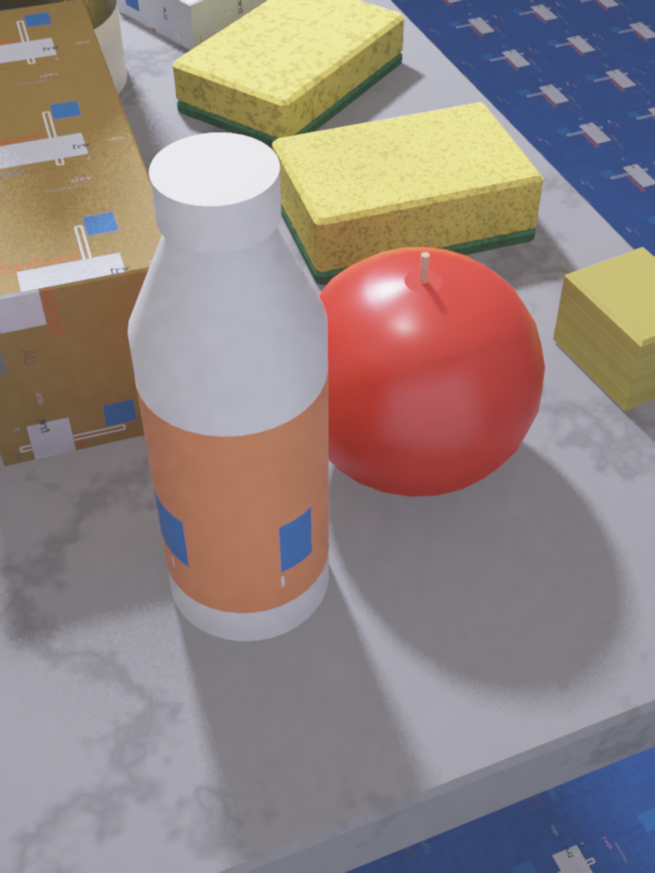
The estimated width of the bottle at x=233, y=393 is 50 millimeters.
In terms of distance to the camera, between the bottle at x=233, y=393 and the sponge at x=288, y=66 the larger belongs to the sponge.
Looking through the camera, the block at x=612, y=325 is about 418 millimeters away.
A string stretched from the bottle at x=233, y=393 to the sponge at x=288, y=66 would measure 316 millimeters.
